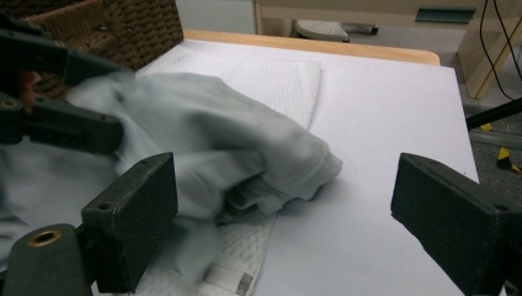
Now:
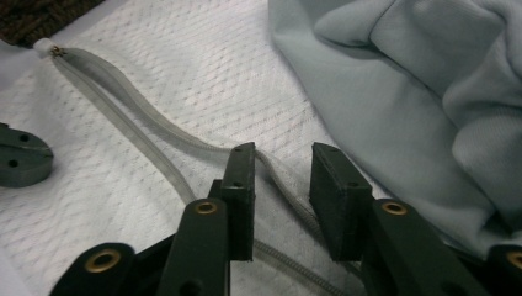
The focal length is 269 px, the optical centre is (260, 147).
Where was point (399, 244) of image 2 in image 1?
on the gripper
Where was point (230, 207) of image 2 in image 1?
on the gripper
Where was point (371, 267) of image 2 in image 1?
on the gripper
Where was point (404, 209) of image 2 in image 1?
on the gripper
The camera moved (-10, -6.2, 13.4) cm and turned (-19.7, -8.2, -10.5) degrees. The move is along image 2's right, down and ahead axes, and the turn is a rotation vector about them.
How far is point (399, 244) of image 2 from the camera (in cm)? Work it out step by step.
Same point in image 1: it moves with the camera, so can't triangulate
Depth by eye ≈ 5.5 cm
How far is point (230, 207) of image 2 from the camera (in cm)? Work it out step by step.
Same point in image 1: it moves with the camera, so can't triangulate
Depth by eye ≈ 7.2 cm
